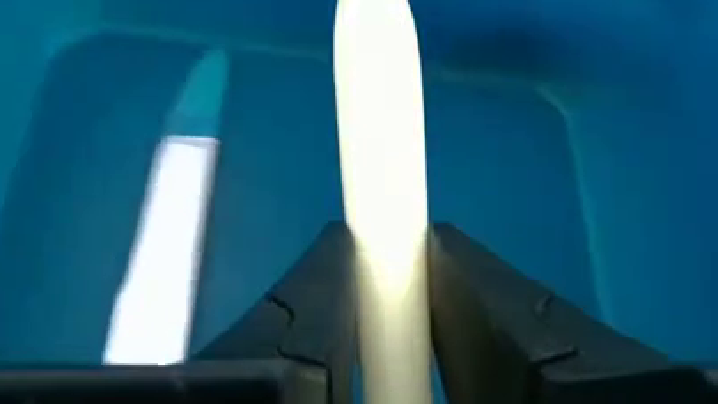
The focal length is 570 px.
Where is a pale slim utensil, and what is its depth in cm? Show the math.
Location: (162, 252)
Edge pixels: (142, 205), (208, 216)
Size in pixels = √((208 − 142)² + (216 − 205)²) = 67 px
Physical size ≈ 1.8 cm
Depth = focal length × physical size / size in pixels = 570 × 1.8 / 67 = 15.3 cm
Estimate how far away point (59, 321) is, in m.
0.140
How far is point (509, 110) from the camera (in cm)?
19.8
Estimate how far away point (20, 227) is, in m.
0.148
